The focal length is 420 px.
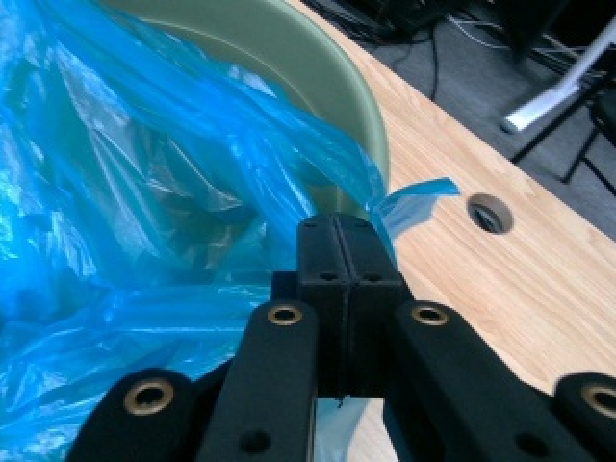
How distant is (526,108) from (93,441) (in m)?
1.766

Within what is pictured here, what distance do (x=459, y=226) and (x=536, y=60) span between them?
5.752ft

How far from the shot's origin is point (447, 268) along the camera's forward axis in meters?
0.378

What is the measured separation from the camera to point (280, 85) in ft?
0.676

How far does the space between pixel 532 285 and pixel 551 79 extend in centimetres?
170.6

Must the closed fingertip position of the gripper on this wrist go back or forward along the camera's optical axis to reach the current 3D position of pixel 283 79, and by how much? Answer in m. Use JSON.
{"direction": "forward", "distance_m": 0.093}

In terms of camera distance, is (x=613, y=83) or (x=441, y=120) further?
(x=613, y=83)

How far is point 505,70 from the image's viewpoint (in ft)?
5.630

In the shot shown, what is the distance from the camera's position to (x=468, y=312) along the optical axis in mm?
358

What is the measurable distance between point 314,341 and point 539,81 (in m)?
1.999

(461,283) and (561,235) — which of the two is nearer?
(461,283)

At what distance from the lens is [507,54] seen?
177.9 centimetres

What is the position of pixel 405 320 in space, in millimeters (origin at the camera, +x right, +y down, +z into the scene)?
(16, 15, 71)

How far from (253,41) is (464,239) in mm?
280

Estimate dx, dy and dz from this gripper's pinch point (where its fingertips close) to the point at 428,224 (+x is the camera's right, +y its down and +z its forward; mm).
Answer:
(110, -13, 289)

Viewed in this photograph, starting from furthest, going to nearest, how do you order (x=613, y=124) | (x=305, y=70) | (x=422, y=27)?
1. (x=422, y=27)
2. (x=613, y=124)
3. (x=305, y=70)

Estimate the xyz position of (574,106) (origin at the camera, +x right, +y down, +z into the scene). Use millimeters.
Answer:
(624, -292, 1002)

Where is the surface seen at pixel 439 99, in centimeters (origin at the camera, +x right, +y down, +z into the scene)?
(47.3, -47.5, 152.4)

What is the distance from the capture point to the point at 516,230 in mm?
422

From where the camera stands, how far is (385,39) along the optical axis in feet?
5.373

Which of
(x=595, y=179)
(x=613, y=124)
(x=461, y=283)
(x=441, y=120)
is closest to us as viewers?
(x=461, y=283)

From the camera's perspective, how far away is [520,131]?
4.962 ft

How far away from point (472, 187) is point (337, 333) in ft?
1.322

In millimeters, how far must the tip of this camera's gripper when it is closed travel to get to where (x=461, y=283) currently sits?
293

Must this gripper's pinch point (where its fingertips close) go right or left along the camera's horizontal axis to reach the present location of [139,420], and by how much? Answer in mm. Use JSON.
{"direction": "left", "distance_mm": 25}

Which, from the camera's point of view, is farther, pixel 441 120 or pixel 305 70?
pixel 441 120

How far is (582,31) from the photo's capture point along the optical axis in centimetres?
172.9
